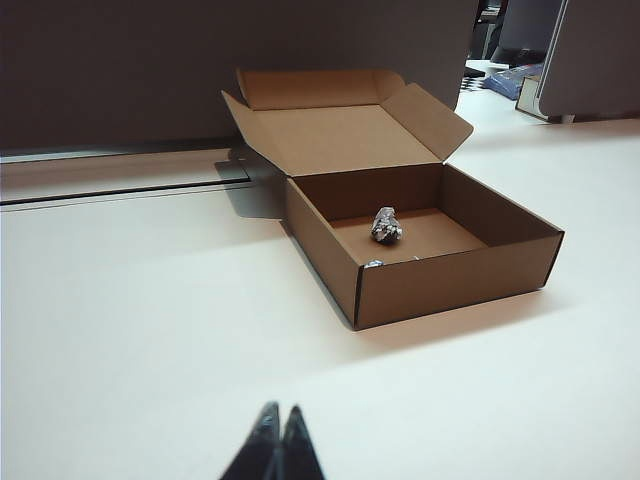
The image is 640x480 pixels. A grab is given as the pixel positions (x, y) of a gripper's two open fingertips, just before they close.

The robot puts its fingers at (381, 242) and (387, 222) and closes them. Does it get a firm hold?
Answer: Yes

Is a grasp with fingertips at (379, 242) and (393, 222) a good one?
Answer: Yes

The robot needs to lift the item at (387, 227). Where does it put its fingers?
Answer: [[354, 239], [411, 225]]

